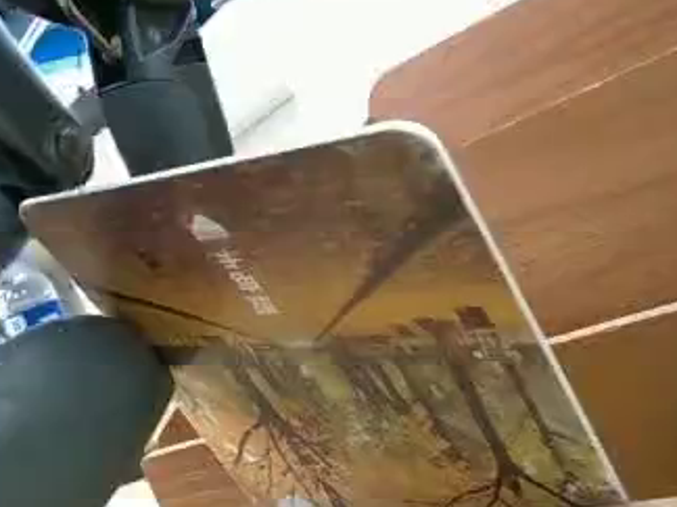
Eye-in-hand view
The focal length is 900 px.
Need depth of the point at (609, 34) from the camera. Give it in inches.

8.9 inches.

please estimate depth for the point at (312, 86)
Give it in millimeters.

474 millimeters.

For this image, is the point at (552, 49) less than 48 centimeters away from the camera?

Yes.

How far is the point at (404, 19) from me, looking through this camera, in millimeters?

511 millimeters.

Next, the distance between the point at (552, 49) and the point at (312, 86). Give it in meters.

0.255 meters.

